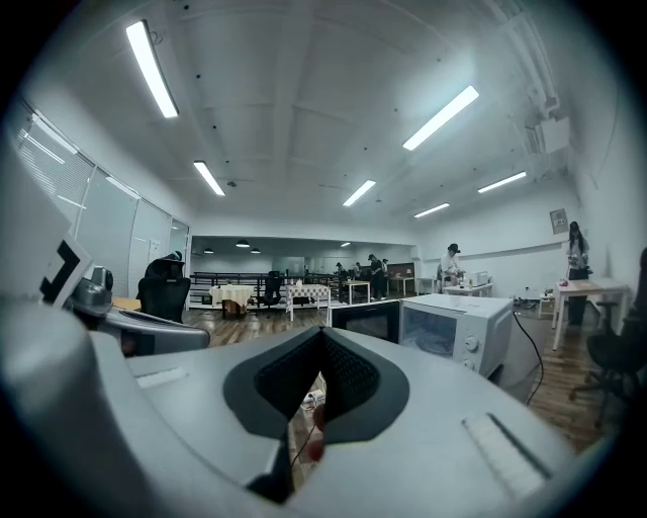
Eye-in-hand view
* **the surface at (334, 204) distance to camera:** 496.2 centimetres
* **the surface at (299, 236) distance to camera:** 461.2 centimetres
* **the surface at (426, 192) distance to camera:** 396.3 centimetres
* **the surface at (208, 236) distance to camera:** 390.4 centimetres
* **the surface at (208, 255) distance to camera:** 493.3 centimetres
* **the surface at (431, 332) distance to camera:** 64.6 centimetres
